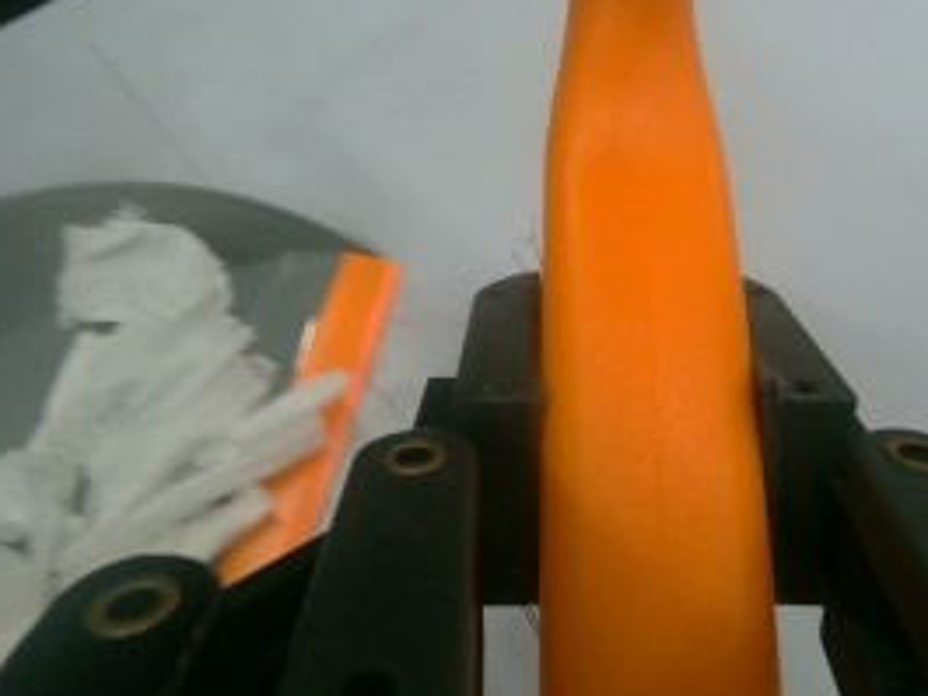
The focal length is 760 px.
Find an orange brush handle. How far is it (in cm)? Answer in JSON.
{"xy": [660, 599], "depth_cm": 7.1}
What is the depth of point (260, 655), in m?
0.062
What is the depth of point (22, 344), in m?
0.227
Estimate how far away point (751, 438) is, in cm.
7.9
